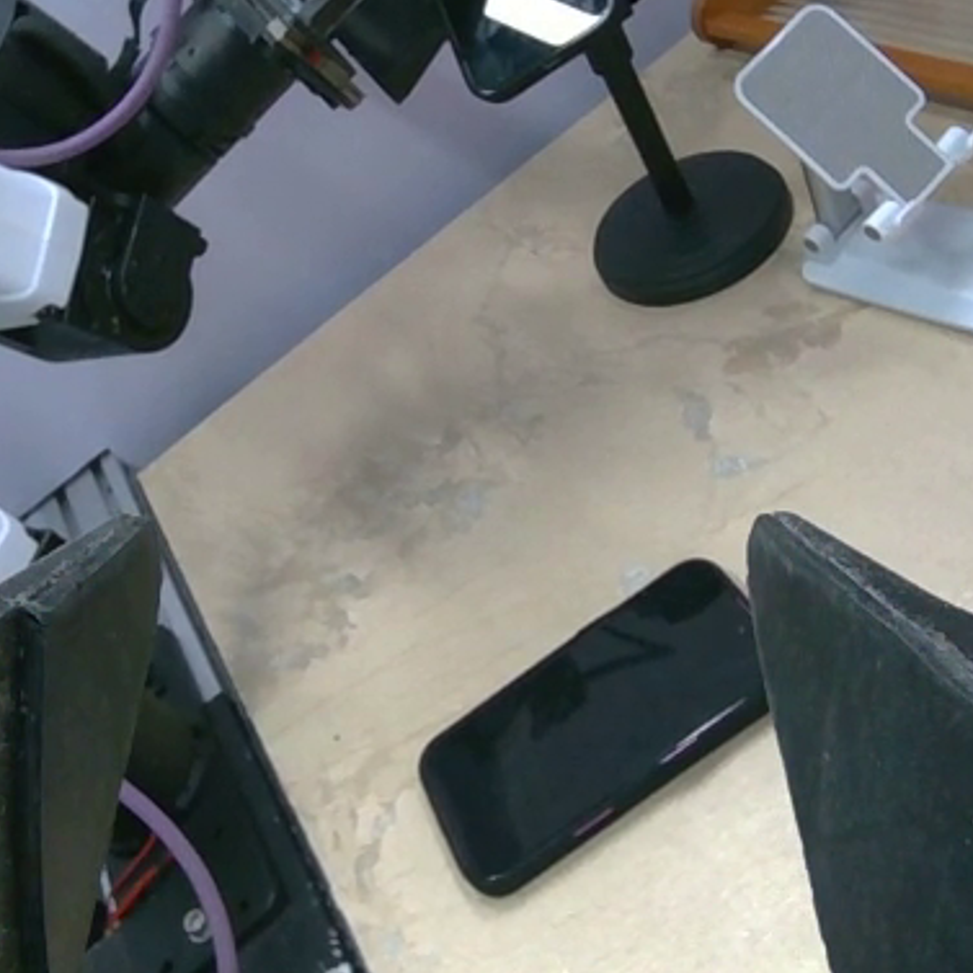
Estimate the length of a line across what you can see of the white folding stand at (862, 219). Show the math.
Real size ~ 8.9 cm
Edge pixels: (815, 285), (925, 135)
Size in pixels = sqrt((925 - 815)**2 + (285 - 135)**2) = 186 px
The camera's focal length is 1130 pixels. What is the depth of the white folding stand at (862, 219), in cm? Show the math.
Depth = focal length * real size / size in pixels = 1130 * 8.9 / 186 = 54.1 cm
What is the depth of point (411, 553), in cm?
56.9
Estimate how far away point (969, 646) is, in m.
0.10
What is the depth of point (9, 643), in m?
0.10
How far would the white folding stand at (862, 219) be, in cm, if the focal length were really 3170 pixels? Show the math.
Depth = focal length * real size / size in pixels = 3170 * 8.9 / 186 = 151.7 cm
